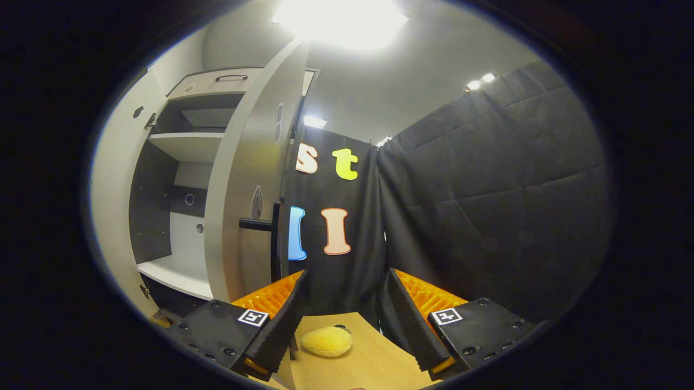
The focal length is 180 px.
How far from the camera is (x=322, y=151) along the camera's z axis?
1137 millimetres

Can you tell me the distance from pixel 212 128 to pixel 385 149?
3.766 feet

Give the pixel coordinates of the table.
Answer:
(379, 360)

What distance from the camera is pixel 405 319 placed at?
0.081 meters

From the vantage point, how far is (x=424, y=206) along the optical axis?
0.855m

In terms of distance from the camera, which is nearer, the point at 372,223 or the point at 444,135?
the point at 444,135

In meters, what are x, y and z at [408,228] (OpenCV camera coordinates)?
(0.364, 0.195, 0.965)

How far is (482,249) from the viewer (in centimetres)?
50.7

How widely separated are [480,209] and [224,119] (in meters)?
1.074

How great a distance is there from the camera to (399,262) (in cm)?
93.3

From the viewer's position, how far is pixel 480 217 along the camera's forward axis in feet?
1.776

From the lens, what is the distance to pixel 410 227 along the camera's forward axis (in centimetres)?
95.1

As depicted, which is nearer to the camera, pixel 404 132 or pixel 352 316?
pixel 352 316

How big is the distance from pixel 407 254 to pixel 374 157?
0.867 meters

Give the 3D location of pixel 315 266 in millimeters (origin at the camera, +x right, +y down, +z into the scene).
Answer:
(-176, 426, 894)

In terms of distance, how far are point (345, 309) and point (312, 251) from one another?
0.504m

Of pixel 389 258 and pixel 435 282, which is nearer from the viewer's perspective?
pixel 435 282

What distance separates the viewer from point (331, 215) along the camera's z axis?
1020 millimetres
